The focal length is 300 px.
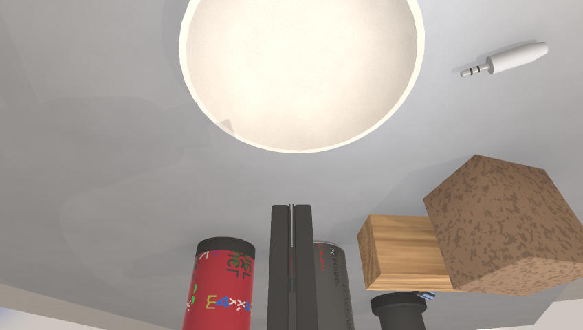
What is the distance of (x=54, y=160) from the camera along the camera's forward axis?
0.735 feet

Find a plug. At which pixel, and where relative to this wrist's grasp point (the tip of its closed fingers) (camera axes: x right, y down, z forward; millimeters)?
[509,58], offset (111, -74, 32)

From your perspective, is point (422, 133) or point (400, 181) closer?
point (422, 133)

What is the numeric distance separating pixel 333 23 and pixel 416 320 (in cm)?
48.6

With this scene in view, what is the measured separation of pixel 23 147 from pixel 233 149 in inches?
5.74

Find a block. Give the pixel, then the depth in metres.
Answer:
(401, 254), 0.270 metres

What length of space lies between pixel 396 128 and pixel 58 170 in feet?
0.83

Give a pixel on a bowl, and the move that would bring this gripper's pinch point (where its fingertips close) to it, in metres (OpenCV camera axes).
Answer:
(300, 67), offset (0.005, -0.072, 0.039)

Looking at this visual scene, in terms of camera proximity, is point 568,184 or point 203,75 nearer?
point 203,75

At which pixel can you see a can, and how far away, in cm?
[328,289], 30.1 cm

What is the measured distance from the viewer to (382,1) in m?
0.13

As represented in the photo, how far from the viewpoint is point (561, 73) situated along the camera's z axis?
0.17 meters

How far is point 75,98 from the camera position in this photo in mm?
180

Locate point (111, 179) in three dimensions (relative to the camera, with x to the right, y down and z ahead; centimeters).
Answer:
(-14.4, 1.1, 24.3)

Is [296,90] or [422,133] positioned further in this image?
[422,133]

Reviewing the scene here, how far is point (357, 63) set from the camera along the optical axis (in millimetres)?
160

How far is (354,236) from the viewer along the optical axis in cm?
33.1

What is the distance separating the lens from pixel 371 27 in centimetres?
14.3

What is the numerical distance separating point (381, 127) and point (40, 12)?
0.633 feet

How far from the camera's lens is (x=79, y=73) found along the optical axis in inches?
6.59

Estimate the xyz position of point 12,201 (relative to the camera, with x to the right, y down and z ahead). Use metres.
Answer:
(-0.244, 0.032, 0.266)

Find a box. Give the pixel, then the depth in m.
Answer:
(504, 229), 0.193 m
